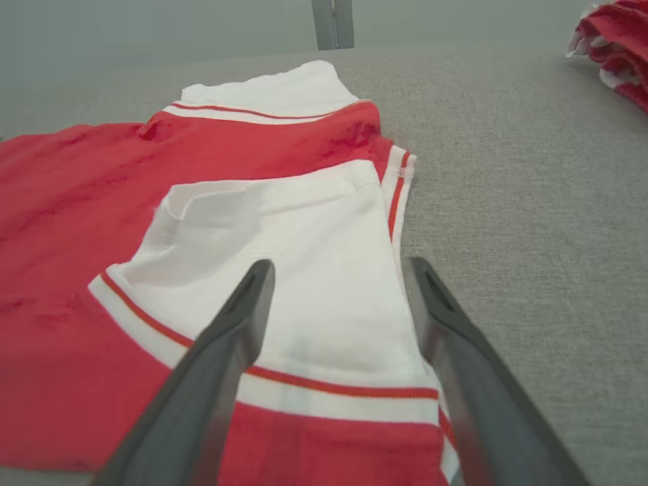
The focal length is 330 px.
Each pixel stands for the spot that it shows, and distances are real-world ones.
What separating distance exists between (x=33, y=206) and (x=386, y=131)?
0.787 ft

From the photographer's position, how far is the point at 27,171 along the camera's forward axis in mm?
252

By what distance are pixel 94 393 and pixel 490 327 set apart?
16.7cm

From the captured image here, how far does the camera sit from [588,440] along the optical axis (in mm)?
112

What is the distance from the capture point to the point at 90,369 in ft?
0.465

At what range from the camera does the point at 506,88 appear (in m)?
0.257

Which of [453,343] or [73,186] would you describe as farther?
[73,186]

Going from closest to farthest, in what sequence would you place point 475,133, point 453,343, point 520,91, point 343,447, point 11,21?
point 453,343, point 343,447, point 475,133, point 520,91, point 11,21

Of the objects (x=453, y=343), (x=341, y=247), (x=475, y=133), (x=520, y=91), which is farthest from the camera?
(x=520, y=91)

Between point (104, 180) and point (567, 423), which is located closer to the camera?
point (567, 423)

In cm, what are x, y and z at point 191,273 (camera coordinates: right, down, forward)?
(-6.3, 1.5, 15.9)

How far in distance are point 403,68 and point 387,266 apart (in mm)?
230

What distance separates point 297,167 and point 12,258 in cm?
17.7

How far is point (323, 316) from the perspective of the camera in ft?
0.467

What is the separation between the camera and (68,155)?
0.254 meters

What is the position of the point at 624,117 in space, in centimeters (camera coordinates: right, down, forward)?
(20.6, -8.7, 21.8)

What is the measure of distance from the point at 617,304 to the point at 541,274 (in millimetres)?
31

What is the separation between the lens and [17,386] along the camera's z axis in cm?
14.3

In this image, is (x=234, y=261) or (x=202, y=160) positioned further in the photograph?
(x=202, y=160)

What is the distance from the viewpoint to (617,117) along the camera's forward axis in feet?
0.717

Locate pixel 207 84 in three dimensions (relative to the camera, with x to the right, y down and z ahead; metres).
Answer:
(-0.115, -0.158, 0.330)

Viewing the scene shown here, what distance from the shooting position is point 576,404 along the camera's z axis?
0.390ft

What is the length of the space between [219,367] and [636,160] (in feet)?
0.820
